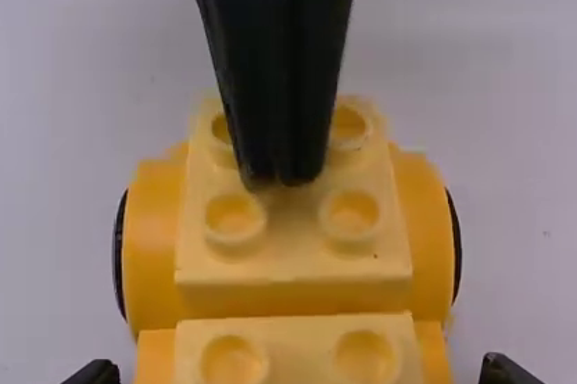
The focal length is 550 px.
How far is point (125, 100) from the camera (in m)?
0.153
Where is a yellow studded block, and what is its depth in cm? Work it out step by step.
Location: (272, 251)
Opposite edges: (183, 209), (400, 206)
Size in pixels = √((400 - 183)² + (209 - 206)²) = 217 px
Actual size ≈ 3.1 cm
Distance from the camera = focal length · actual size / size in pixels = 550 · 3.1 / 217 = 7.9 cm
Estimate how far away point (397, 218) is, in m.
0.079
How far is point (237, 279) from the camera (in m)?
0.073
